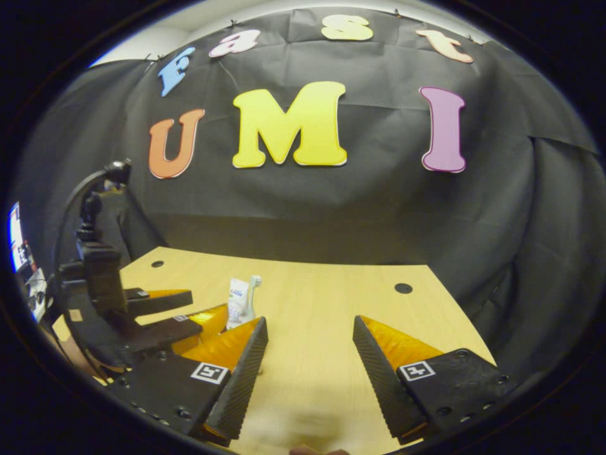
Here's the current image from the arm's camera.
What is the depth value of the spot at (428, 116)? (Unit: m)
0.436 m.
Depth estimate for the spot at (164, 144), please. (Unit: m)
0.646 m.
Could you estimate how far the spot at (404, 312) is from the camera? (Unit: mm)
387 mm.
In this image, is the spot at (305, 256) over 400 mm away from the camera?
Yes.
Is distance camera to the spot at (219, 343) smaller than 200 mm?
Yes.
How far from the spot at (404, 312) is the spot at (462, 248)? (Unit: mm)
376 mm.
